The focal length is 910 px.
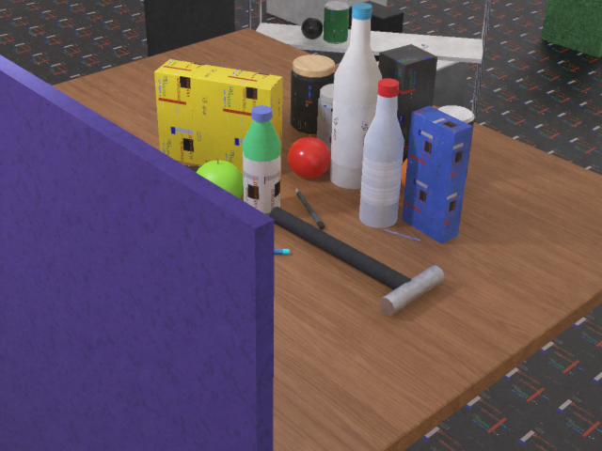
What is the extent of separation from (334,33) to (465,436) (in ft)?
4.021

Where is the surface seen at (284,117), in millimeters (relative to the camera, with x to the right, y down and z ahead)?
(-31, -206, 1744)

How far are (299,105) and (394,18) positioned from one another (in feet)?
8.341

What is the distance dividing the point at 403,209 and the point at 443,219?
3.42 inches

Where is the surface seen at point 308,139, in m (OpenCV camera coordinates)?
(0.013, -0.144, 1.523)

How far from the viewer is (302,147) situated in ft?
4.949

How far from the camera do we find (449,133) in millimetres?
1292

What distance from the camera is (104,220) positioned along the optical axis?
89.2 cm

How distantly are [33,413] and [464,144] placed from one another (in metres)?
0.723

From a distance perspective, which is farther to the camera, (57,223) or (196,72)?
(196,72)

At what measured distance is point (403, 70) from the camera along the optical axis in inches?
56.60

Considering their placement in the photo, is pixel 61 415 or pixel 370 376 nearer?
pixel 370 376

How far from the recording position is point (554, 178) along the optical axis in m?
1.565

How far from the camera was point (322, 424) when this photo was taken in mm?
1057

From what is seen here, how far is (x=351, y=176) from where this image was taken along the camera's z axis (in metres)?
1.506

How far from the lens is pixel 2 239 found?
44.39 inches

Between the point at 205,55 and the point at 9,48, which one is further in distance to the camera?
the point at 9,48
